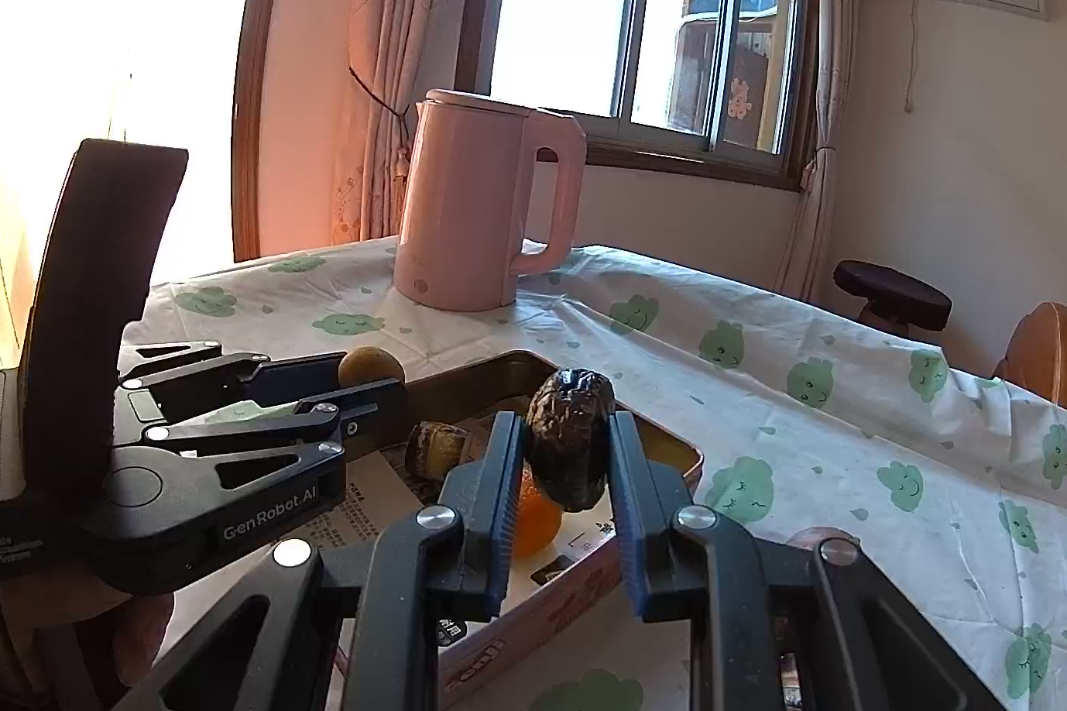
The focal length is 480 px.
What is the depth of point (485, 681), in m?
0.139
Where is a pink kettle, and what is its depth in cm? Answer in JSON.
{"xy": [474, 155], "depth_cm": 43.1}
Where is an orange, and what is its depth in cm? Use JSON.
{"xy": [538, 519], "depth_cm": 19.9}
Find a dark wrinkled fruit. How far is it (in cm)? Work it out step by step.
Pixel: (573, 407)
Edge pixels: (559, 504), (576, 369)
Size in the image = √((576 - 559)² + (504 - 369)²) = 136 px
Physical size ≈ 3.7 cm
Depth = focal length · physical size / size in the image = 480 · 3.7 / 136 = 13.1 cm
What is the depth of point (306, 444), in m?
0.122
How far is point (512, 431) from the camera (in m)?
0.111
